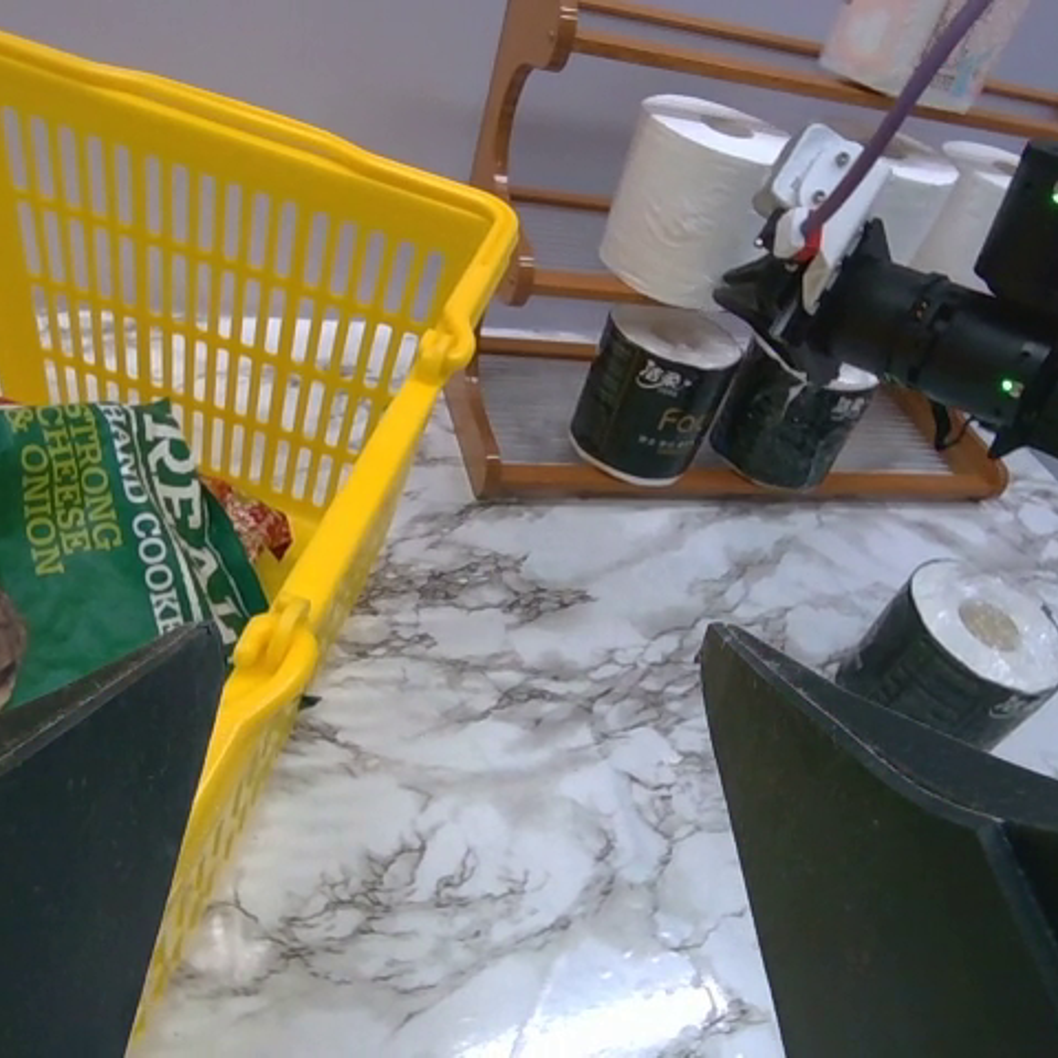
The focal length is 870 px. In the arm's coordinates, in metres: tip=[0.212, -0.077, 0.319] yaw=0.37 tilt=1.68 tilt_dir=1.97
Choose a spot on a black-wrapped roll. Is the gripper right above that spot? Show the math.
Black-wrapped roll: at (962, 655)
Going straight down, the gripper lands: below the image
Offset right in the image ≈ 0.324 m
Offset up in the image ≈ 0.210 m
Image right, in the arm's axes = (cos(yaw), sin(yaw)) = (cos(0.37), sin(0.37)) = (0.932, 0.362)
Image up, in the arm's axes = (-sin(yaw), cos(yaw)) = (-0.362, 0.932)
Move = offset right · image right + offset up · image up = 0.324 · (0.932, 0.362) + 0.210 · (-0.362, 0.932) = (0.226, 0.313) m
New position = tip + move = (0.212, -0.077) + (0.226, 0.313) = (0.438, 0.236) m
Length of the move = √(0.226² + 0.313²) = 0.386 m
Lined up (within 0.02 m)? 0.386 ≥ 0.02, so no
